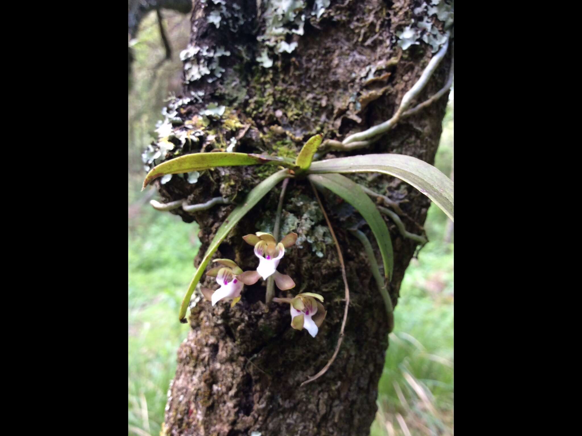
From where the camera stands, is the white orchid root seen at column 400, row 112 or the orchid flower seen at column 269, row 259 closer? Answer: The orchid flower.
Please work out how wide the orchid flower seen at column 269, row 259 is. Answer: 1.4 cm.
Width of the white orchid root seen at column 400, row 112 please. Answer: 0.3 cm.
